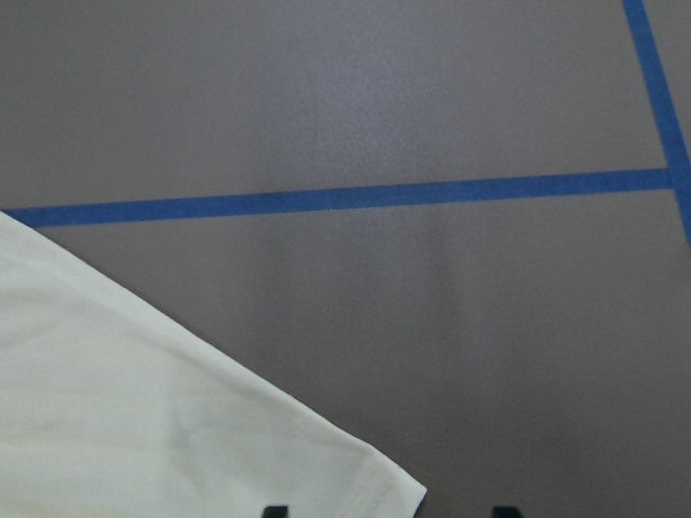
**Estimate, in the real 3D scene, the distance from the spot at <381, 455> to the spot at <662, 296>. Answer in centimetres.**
~12.9 centimeters

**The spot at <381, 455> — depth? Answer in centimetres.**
Around 18.6 centimeters.

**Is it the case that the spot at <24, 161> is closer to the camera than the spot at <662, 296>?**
no

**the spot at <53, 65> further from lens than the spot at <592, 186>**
yes

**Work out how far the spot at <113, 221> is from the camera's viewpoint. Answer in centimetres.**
The spot at <113, 221> sits about 22.5 centimeters away.

